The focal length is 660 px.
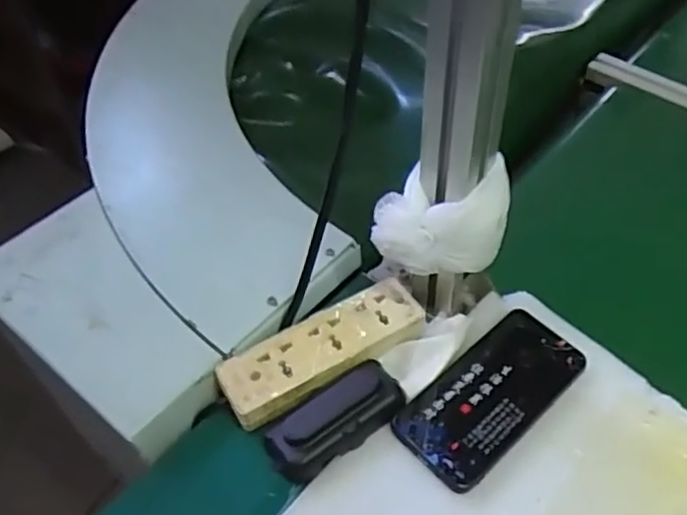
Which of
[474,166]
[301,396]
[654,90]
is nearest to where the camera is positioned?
[474,166]

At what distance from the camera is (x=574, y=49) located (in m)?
0.834

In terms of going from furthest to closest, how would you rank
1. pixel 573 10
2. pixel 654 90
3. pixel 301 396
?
1. pixel 573 10
2. pixel 654 90
3. pixel 301 396

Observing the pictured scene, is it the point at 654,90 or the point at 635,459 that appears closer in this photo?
the point at 635,459

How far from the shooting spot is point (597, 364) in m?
0.515

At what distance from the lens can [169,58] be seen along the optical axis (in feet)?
3.099

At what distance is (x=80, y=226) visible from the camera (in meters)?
0.613

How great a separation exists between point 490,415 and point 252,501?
0.610 feet

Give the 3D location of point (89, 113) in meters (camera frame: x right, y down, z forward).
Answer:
(-0.281, -0.160, 0.750)

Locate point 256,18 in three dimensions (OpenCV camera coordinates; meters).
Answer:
(-0.120, -0.330, 0.918)

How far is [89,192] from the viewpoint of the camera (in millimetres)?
639

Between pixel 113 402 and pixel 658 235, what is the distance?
0.664m

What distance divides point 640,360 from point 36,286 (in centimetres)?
68.1

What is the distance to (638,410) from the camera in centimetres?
49.5

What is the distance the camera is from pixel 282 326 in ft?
1.811

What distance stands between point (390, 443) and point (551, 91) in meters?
0.552

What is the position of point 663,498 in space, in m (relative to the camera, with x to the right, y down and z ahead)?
(0.227, 0.171, 0.456)

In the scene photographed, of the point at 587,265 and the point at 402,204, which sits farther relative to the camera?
the point at 587,265

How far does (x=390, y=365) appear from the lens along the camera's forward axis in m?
0.536

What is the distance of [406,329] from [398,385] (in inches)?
1.99

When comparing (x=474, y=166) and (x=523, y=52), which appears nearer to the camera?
(x=474, y=166)

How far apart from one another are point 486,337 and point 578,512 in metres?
0.147

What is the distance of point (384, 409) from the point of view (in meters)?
0.494
